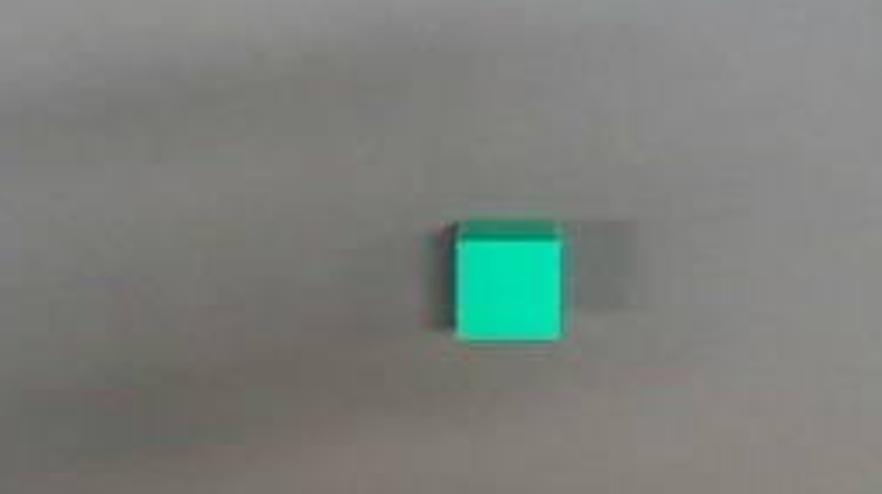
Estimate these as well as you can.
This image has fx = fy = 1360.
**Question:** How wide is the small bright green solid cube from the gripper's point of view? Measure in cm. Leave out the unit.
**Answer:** 3.6

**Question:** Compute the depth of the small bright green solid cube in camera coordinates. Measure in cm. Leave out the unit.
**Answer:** 46.3

